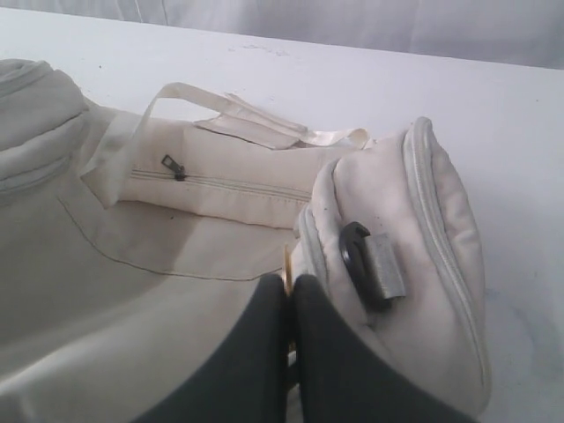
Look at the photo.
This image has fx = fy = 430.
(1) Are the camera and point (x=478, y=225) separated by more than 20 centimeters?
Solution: Yes.
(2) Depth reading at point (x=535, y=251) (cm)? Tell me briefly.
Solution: Point (x=535, y=251) sits about 42.4 centimeters away.
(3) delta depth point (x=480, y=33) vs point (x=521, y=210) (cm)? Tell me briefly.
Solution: By about 20.3 centimeters.
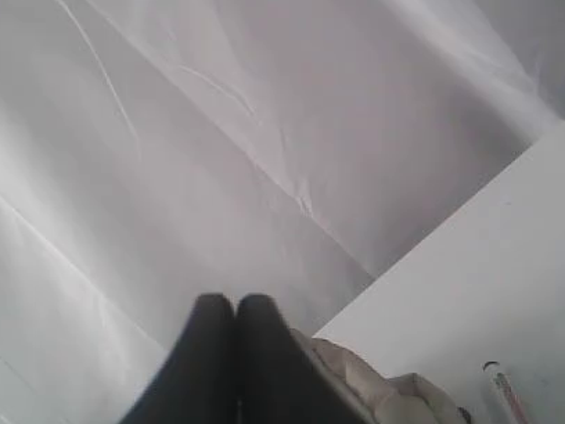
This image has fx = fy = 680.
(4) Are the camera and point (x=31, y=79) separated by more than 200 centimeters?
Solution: No.
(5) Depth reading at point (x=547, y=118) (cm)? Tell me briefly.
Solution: Point (x=547, y=118) sits about 83.9 centimeters away.
